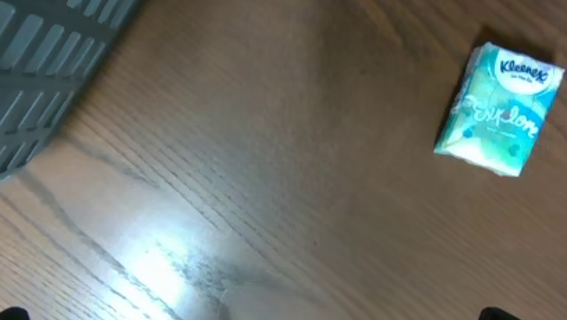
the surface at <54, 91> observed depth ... 10 inches
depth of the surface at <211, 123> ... 13 inches
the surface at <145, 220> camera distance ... 13 inches
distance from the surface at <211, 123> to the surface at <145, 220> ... 3 inches
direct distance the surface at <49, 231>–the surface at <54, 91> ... 5 inches
